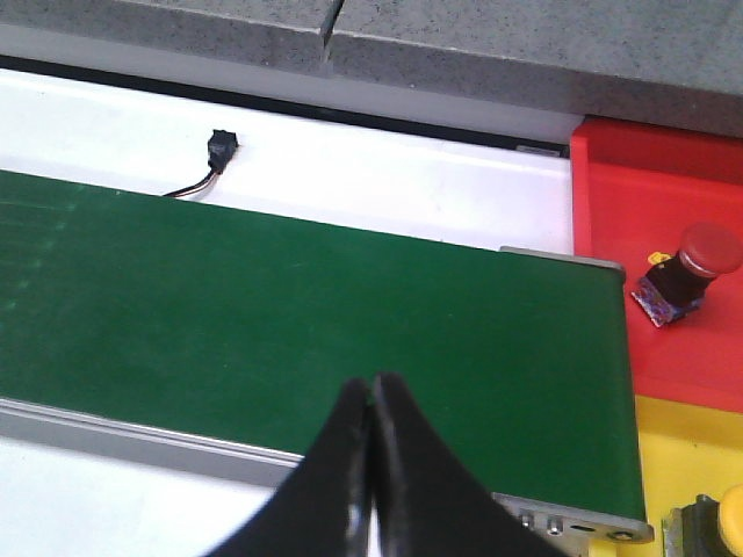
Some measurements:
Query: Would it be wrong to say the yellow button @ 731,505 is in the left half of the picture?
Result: Yes
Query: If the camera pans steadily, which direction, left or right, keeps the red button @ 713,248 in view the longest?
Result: Right
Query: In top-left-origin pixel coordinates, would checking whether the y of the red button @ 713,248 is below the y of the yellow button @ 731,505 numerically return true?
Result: Yes
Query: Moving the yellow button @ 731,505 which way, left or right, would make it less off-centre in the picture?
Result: Left
